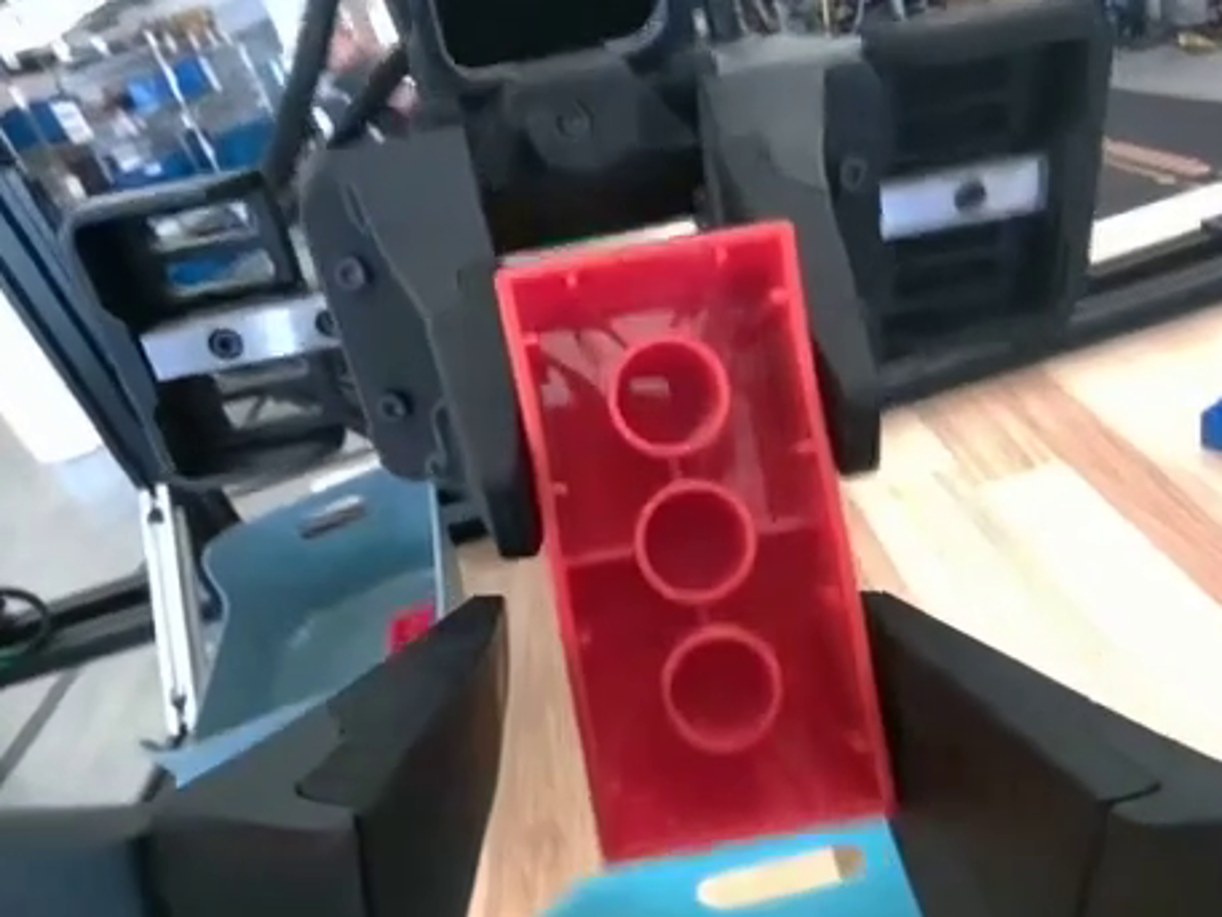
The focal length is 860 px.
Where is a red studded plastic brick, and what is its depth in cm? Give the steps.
Position in the image: (656, 330)
Opposite edges: (642, 246), (749, 835)
Size in the image = √((749 − 642)² + (835 − 246)²) = 599 px
True size ≈ 6.4 cm
Depth = focal length × true size ÷ size in the image = 860 × 6.4 ÷ 599 = 9.2 cm
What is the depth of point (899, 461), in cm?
49.2
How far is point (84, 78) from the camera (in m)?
3.940
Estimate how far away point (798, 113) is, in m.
0.129
